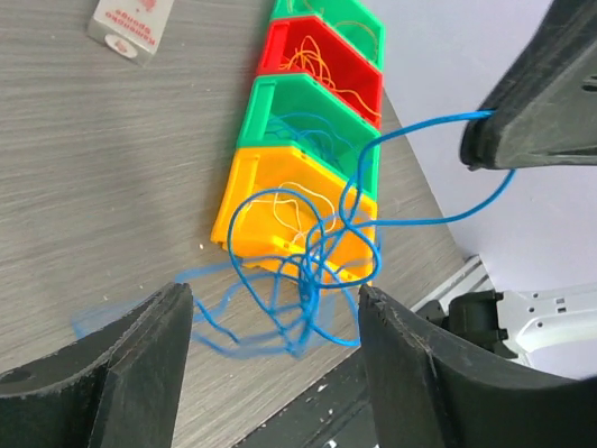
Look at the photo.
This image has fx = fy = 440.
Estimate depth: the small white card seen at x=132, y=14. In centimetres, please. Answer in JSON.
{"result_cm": 47.0}
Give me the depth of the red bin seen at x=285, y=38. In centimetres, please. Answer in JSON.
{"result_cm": 61.2}
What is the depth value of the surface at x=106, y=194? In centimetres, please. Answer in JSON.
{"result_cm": 40.9}
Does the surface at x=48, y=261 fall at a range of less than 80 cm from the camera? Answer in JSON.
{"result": true}
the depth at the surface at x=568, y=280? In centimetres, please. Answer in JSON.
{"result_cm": 77.2}
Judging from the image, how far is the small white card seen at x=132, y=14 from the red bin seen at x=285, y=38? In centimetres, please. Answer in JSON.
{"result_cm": 21.5}
